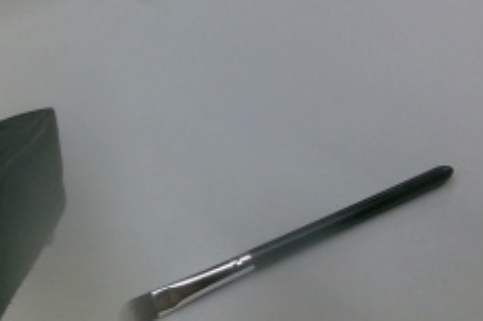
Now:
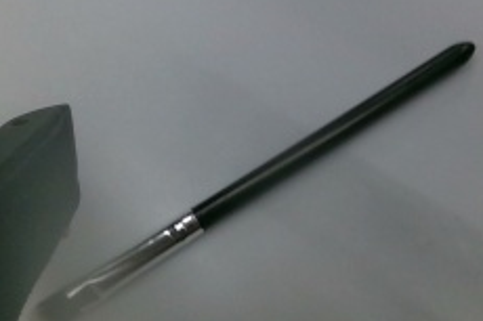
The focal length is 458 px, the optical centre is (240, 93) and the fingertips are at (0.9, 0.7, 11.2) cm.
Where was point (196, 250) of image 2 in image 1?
[247, 283]
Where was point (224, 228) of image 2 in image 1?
[269, 270]
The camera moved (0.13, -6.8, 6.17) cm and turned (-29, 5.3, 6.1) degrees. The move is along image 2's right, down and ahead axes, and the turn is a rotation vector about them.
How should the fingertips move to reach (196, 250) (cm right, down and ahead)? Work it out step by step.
Same point in image 1: (247, 283)
Lens distortion: small
Corrected for the turn = (247, 283) rotated by (29, -5.3, -6.1) degrees = (212, 42)
Disparity in y = 42 - 250 = -208 px
Pixels from centre = 42 - 93 = -51 px
Depth = (focal length × move down - pixels from centre × move ahead) / disparity = (458 × (-6.8) - (-51) × 6.17) / (-208) = (-3114.4 - (-314.67)) / (-208) = -2799.73 / (-208) = 13.5 cm
Right of the camera = (x - centre x) × depth / focal length = (196 - 240) × 13.5 / 458 = -1.3 cm
Down from the camera = (y - centre y) × depth / focal length = (250 - 93) × 13.5 / 458 = 4.6 cm
Offset = (right, down, depth) - fingertips = (-1.3, 4.6, 13.5) - (0.9, 0.7, 11.2) = (-2.2, 3.9, 2.3) cm
Is that point where the fingertips would close? no
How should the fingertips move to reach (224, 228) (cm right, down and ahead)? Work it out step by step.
Same point in image 1: (269, 270)
Lens distortion: small
Corrected for the turn = (269, 270) rotated by (29, -5.3, -6.1) degrees = (231, 28)
Disparity in y = 28 - 228 = -200 px
Pixels from centre = 28 - 93 = -65 px
Depth = (focal length × move down - pixels from centre × move ahead) / disparity = (458 × (-6.8) - (-65) × 6.17) / (-200) = (-3114.4 - (-401.05)) / (-200) = -2713.35 / (-200) = 13.6 cm
Right of the camera = (x - centre x) × depth / focal length = (224 - 240) × 13.6 / 458 = -0.5 cm
Down from the camera = (y - centre y) × depth / focal length = (228 - 93) × 13.6 / 458 = 4.0 cm
Offset = (right, down, depth) - fingertips = (-0.5, 4.0, 13.6) - (0.9, 0.7, 11.2) = (-1.4, 3.3, 2.4) cm
Is that point where the fingertips would close? no
